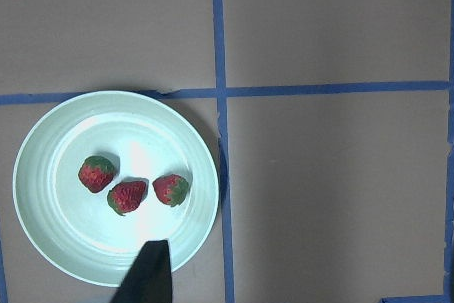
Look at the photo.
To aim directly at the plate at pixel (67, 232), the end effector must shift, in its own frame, down.
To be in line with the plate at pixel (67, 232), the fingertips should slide 230 millimeters left.
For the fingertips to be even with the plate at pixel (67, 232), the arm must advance 292 millimeters.
